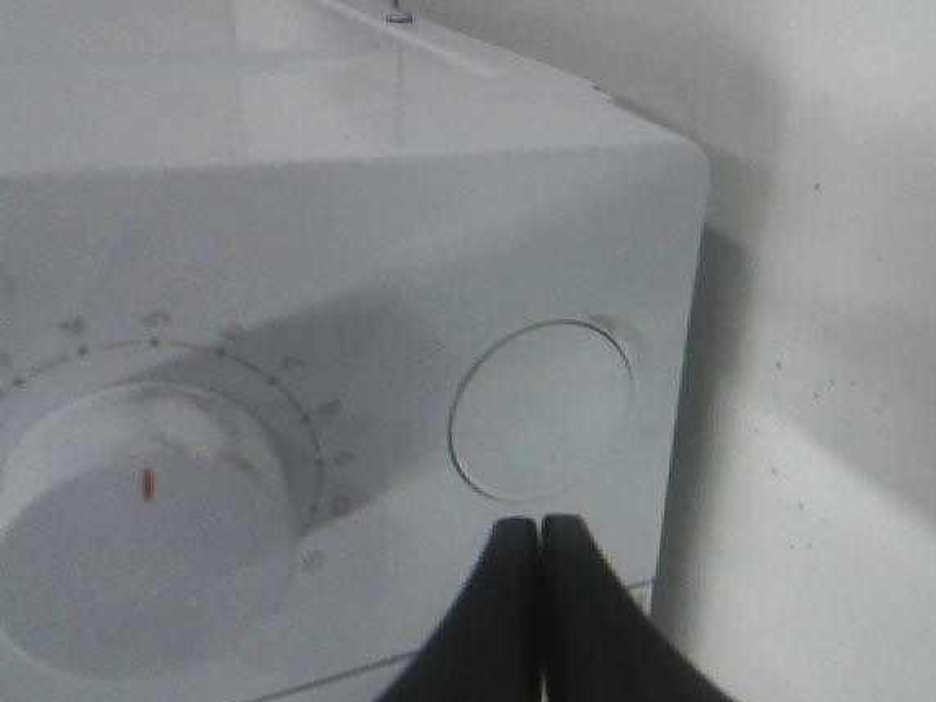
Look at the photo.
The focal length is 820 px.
Seen from the camera, the round button @ (540,409) lies at a depth of six inches.
